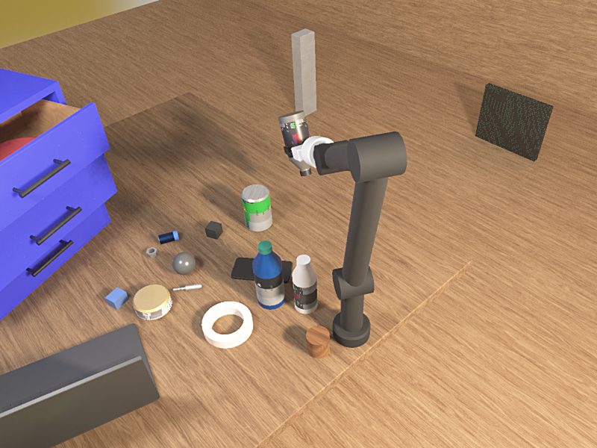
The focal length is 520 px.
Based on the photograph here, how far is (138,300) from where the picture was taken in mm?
1198

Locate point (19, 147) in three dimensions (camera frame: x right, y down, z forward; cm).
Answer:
(-65.0, -17.8, 121.2)

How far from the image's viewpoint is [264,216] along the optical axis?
54.07 inches

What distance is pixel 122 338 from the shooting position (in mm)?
1148

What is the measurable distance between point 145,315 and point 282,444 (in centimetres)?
91.8

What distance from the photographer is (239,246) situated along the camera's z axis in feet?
4.489

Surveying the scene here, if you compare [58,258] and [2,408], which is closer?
[2,408]

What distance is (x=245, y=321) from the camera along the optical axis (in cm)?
115.2

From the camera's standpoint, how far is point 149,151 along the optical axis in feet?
5.662

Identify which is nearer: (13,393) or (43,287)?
(13,393)

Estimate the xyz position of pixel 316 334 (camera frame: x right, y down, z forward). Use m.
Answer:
(0.038, 0.230, 1.088)

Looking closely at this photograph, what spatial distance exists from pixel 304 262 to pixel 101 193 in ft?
1.773

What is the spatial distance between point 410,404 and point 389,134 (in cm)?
147.1

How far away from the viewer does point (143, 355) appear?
1.112 meters

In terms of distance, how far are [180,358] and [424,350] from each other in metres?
1.264

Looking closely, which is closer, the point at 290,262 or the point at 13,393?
the point at 13,393

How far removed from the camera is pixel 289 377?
1.069 metres
